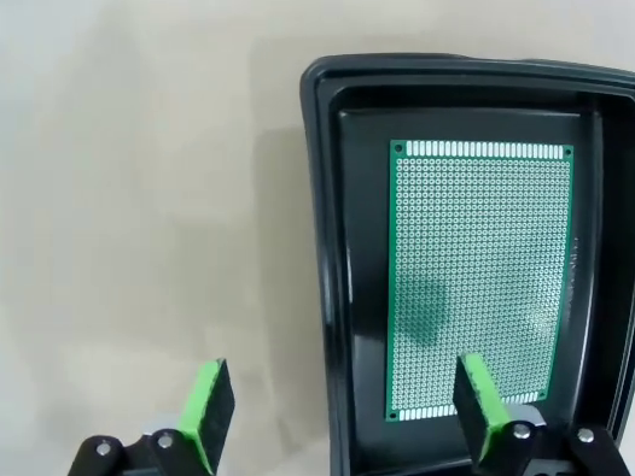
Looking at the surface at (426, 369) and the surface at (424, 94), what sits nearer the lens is the surface at (424, 94).
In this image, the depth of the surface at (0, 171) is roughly 15cm.
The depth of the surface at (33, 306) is 16cm.
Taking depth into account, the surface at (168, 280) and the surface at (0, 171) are 9cm apart.
